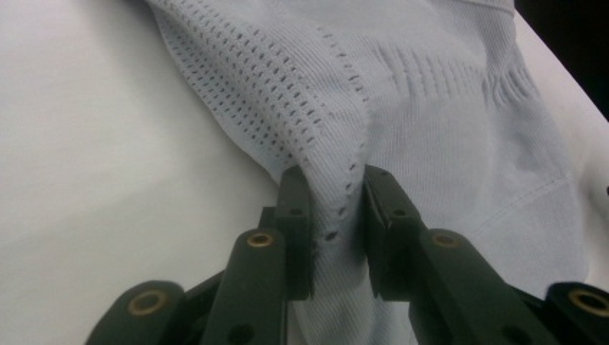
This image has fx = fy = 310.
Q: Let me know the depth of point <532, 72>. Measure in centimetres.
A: 31.1 centimetres
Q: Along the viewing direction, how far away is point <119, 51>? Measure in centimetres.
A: 12.7 centimetres
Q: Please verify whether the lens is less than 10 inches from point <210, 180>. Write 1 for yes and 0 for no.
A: 1
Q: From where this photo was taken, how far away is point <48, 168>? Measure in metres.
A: 0.100 metres
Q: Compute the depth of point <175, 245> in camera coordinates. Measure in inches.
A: 4.3 inches
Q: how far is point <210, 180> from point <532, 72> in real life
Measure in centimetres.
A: 34.2 centimetres
